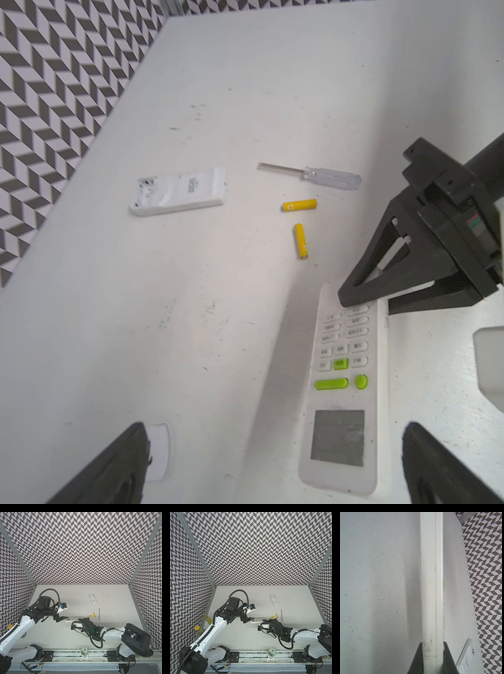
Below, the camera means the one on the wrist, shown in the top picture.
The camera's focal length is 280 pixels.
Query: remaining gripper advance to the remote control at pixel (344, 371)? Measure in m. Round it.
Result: approximately 0.08 m
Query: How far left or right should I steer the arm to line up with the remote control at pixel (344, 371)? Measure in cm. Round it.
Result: 5 cm to the right
